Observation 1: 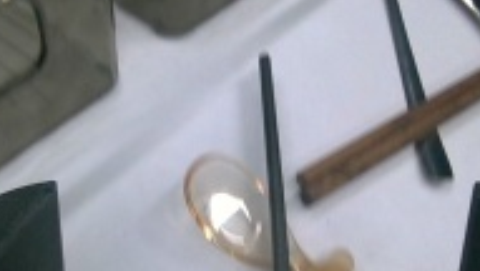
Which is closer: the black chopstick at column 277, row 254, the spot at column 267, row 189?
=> black chopstick at column 277, row 254
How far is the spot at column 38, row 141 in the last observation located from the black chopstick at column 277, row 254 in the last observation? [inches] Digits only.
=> 3.8
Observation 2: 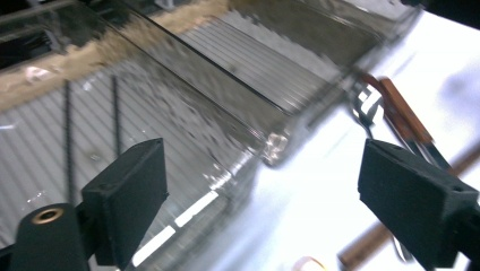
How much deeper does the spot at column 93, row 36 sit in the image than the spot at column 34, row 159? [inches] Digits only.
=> 2.2
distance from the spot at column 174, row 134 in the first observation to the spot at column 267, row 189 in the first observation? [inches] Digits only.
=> 1.6
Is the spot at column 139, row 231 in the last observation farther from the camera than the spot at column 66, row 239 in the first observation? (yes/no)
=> no
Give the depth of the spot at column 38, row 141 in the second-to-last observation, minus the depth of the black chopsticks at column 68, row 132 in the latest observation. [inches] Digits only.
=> -1.6
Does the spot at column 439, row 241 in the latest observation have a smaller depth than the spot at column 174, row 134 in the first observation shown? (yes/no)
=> yes
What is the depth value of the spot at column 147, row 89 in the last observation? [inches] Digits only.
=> 9.7
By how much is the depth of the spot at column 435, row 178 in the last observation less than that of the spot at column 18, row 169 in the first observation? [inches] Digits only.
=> 4.8
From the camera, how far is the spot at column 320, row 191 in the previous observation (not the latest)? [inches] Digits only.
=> 7.4
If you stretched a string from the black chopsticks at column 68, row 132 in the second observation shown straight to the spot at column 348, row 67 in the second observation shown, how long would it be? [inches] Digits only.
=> 10.5
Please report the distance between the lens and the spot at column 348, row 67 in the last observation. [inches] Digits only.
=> 8.2
